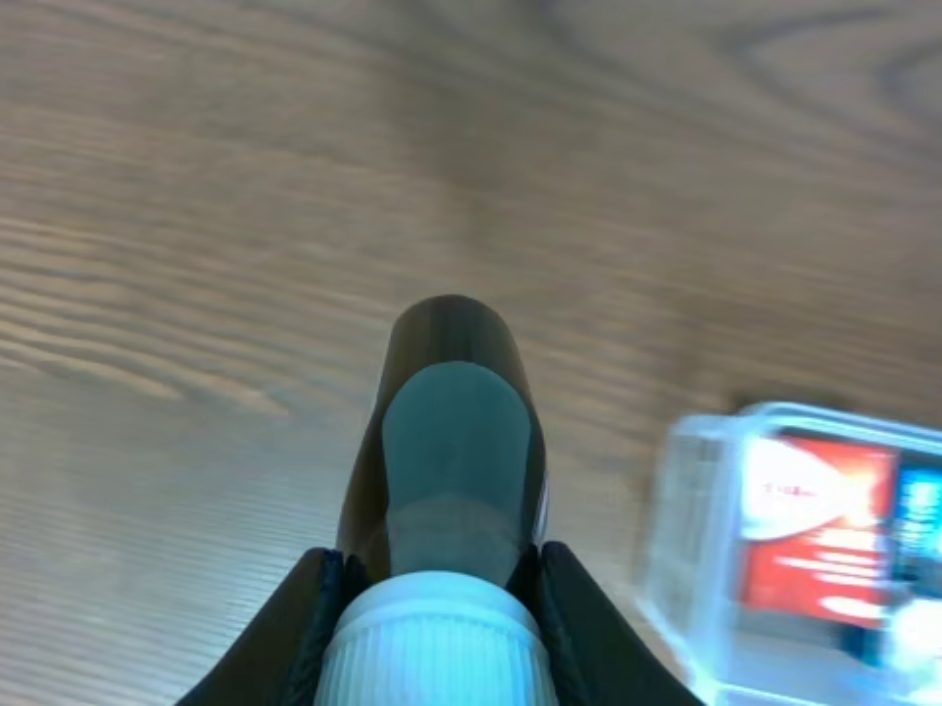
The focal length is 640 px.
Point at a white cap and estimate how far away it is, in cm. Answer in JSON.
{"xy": [438, 646], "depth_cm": 6.8}
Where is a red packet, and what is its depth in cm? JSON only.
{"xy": [817, 493], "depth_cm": 30.8}
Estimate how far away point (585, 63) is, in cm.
35.6
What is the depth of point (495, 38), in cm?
35.5
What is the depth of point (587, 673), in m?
0.06
